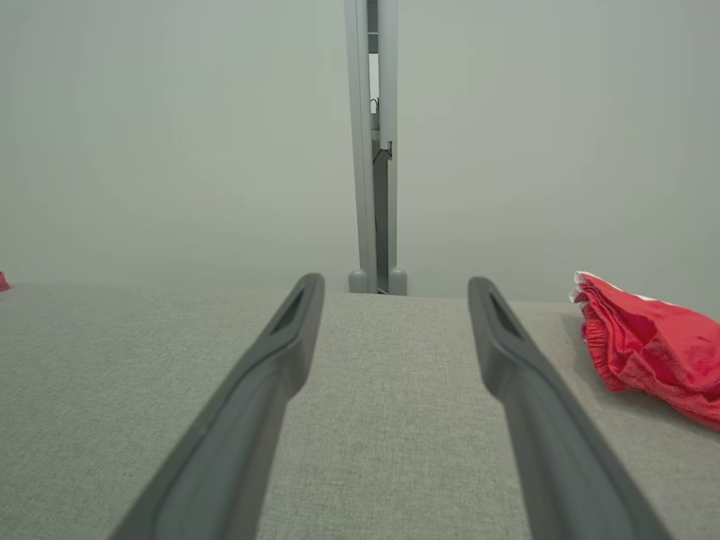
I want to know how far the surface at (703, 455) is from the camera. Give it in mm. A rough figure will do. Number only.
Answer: 214
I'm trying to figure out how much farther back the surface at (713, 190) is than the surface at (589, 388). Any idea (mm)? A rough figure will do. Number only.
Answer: 313
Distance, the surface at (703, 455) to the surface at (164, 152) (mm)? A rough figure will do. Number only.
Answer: 868
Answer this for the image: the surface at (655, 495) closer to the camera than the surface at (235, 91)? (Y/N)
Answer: Y
